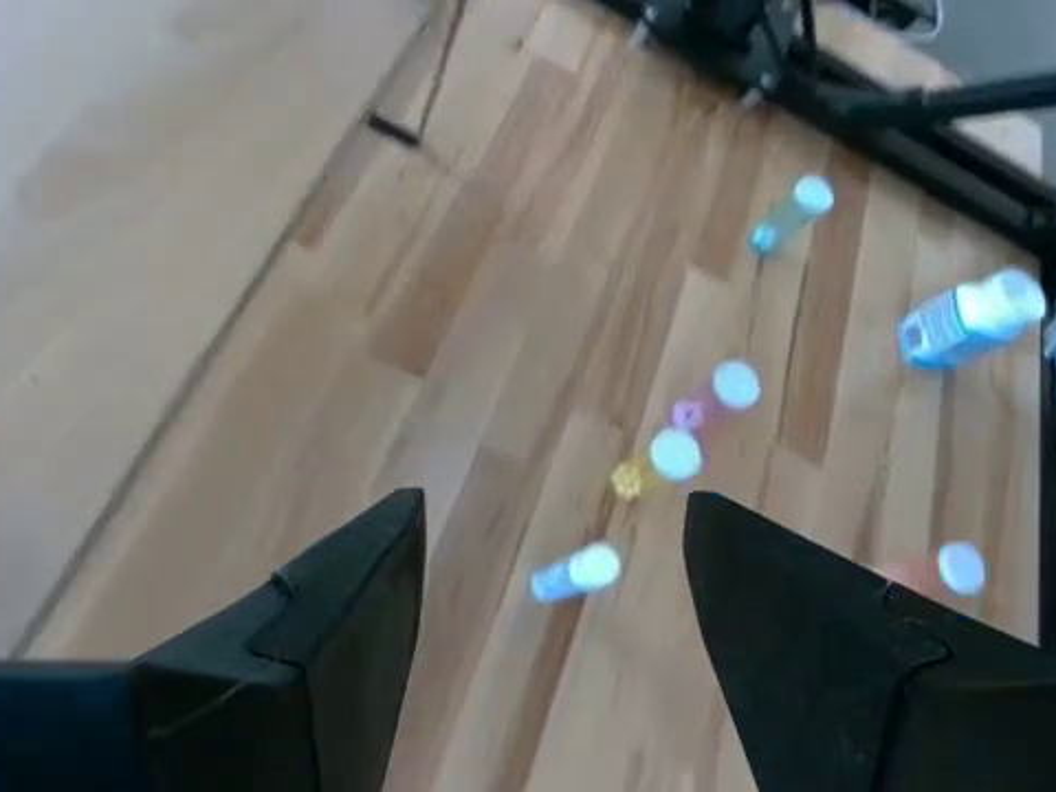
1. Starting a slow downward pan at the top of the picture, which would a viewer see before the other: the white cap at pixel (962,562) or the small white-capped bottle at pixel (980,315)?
the small white-capped bottle
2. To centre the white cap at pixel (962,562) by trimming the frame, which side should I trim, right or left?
left
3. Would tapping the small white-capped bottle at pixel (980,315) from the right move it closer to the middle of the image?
yes
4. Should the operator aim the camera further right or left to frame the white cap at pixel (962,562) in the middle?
right
